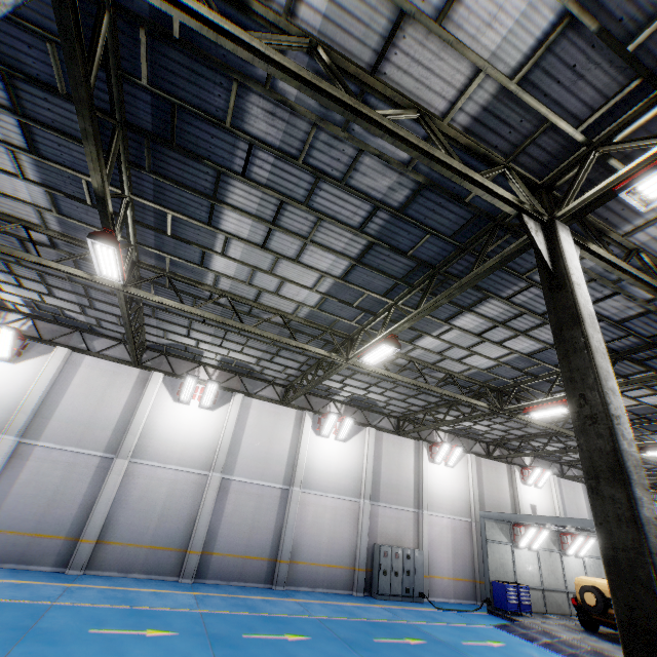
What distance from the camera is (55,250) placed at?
1023 centimetres

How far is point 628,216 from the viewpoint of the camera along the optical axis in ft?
21.6

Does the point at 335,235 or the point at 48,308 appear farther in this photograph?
the point at 48,308

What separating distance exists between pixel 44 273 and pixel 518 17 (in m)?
14.5

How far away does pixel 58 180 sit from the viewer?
782cm

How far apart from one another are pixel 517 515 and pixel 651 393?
8.46m

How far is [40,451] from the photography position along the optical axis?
43.2 ft

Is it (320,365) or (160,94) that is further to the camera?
(320,365)

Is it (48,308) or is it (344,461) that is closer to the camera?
(48,308)

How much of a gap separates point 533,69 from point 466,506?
73.5 ft

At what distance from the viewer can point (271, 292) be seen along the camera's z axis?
10625 millimetres

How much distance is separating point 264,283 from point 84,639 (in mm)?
9604

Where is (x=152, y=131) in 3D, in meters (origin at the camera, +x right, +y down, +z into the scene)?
(-3.44, -3.84, 6.42)

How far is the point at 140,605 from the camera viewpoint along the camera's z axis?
10086 mm

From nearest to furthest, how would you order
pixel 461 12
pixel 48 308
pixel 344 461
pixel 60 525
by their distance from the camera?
pixel 461 12 → pixel 60 525 → pixel 48 308 → pixel 344 461

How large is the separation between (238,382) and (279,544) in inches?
314

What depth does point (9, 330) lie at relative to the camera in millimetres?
13406

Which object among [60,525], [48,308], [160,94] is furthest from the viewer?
[48,308]

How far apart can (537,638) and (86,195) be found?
2179cm

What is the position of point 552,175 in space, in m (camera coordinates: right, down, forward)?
(4.12, -2.82, 6.04)

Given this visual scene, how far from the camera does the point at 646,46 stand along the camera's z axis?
4391mm

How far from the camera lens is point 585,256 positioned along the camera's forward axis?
6113 millimetres

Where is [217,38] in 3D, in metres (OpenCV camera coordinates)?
(-1.35, -3.52, 3.99)
